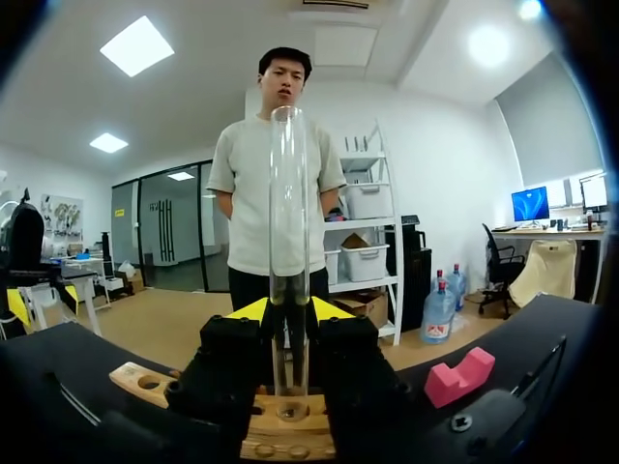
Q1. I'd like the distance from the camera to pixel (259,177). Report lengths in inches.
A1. 25.7 in.

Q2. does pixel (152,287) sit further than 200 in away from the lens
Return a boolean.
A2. False

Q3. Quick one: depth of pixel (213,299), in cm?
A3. 279.9 cm.

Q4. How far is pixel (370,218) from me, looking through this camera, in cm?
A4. 128.0 cm.

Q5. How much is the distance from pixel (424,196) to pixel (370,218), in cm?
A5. 94.6 cm.

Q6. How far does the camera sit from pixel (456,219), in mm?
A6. 1696 mm.

